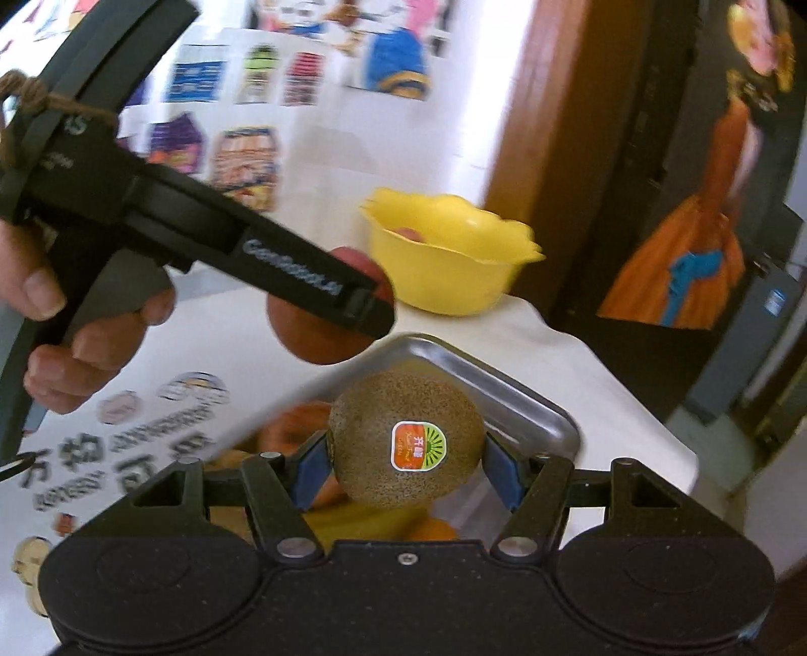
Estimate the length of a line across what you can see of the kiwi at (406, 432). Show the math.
Real size ≈ 4.6 cm
Edge pixels: (406, 372), (406, 506)
Size in pixels = 506 − 372 = 134 px
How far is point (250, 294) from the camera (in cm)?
40.1
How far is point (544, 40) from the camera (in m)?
0.335
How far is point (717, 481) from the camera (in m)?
1.135
